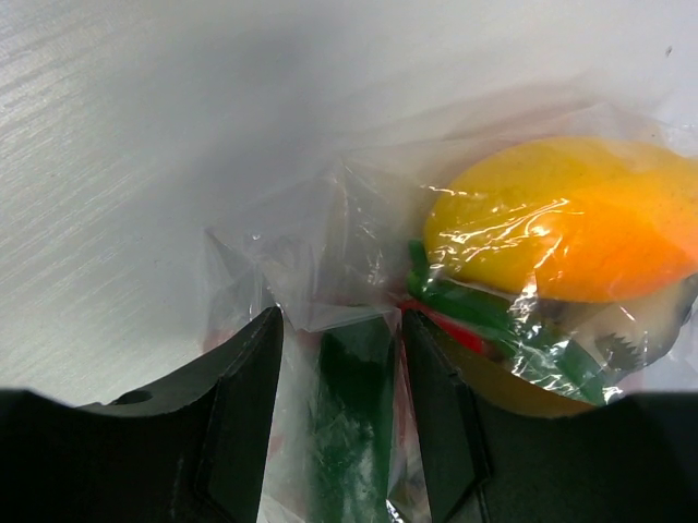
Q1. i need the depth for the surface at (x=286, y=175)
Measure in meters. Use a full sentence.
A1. The surface at (x=286, y=175) sits 0.14 m from the camera.

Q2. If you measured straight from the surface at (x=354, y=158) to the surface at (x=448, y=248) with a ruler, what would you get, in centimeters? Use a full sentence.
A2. Measured point to point, the surface at (x=354, y=158) and the surface at (x=448, y=248) are 4 cm apart.

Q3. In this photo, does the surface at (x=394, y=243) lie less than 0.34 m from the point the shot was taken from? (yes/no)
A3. Yes

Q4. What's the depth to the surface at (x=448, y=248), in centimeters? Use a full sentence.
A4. The surface at (x=448, y=248) lies at roughly 15 cm from the camera.

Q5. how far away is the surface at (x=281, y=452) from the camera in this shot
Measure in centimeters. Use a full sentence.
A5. Measured from the camera, the surface at (x=281, y=452) is 17 cm away.

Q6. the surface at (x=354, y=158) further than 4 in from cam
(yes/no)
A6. Yes

